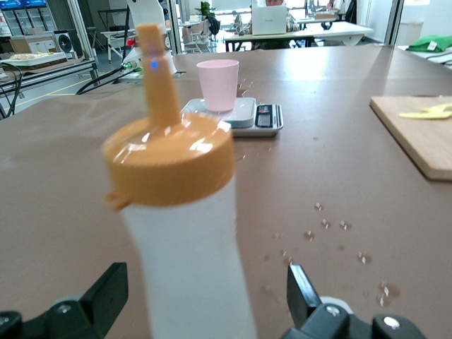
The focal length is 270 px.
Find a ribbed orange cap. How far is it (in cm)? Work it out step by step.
Pixel: (170, 158)
Edge pixels: (157, 26), (172, 204)
Span in the image = sqrt((172 - 157)^2 + (204 - 26)^2) = 179 px
True span ≈ 6.2 cm
Distance from the camera = focal length * true span / span in the image = 270 * 6.2 / 179 = 9.4 cm
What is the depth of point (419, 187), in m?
0.34
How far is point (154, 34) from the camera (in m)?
0.09
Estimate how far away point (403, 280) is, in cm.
22.5
